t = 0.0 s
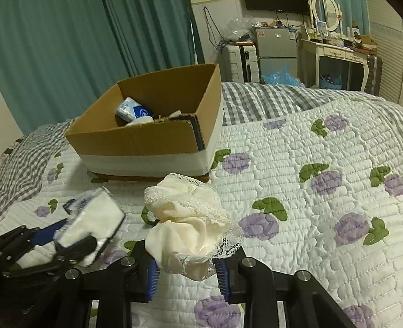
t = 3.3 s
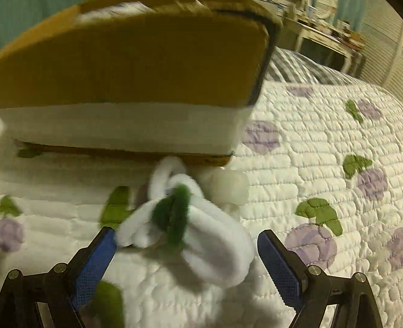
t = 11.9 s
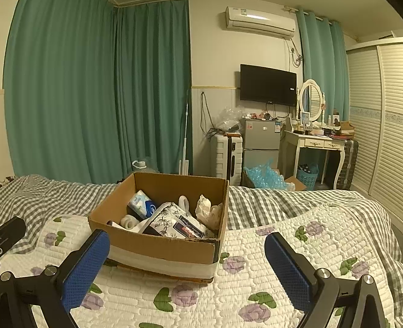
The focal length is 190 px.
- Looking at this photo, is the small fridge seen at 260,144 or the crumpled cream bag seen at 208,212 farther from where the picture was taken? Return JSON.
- {"answer": "small fridge"}
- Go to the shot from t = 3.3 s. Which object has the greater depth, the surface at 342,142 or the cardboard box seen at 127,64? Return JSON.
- {"answer": "surface at 342,142"}
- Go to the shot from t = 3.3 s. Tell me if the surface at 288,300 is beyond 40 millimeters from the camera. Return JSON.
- {"answer": true}
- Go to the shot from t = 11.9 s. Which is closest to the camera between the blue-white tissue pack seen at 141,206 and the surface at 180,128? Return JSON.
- {"answer": "blue-white tissue pack seen at 141,206"}
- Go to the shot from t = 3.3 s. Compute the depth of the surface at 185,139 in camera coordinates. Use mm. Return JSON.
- {"answer_mm": 107}
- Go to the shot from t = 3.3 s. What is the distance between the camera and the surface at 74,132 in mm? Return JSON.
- {"answer_mm": 99}
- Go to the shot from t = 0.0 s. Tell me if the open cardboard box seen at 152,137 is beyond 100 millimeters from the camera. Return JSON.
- {"answer": true}
